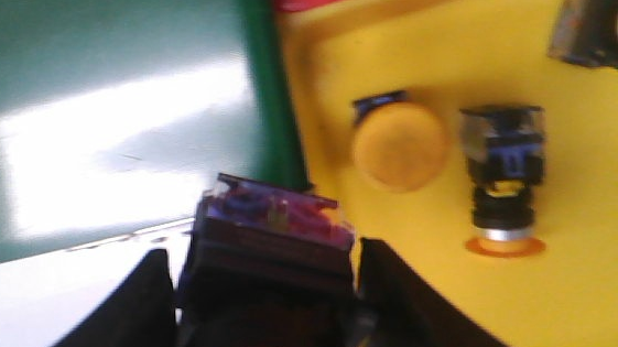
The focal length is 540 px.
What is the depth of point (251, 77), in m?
0.229
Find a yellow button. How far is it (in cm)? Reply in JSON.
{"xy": [401, 141], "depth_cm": 22.0}
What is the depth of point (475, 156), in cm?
26.7
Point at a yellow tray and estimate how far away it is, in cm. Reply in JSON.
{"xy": [457, 36], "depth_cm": 28.6}
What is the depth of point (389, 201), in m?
0.299
